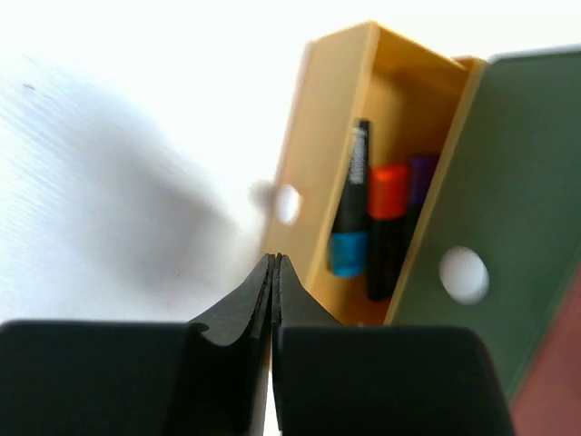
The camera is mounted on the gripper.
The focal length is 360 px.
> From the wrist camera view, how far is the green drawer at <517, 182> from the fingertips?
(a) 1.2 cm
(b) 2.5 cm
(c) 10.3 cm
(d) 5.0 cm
(c) 10.3 cm
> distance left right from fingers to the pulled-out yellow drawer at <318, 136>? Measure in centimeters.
Right: 2.0 cm.
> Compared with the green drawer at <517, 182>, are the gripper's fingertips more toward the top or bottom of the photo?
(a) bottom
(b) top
(a) bottom
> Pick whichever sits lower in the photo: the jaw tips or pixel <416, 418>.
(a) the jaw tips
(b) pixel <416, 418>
(b) pixel <416, 418>
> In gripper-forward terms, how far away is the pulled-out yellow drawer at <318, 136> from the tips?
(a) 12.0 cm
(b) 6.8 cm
(b) 6.8 cm
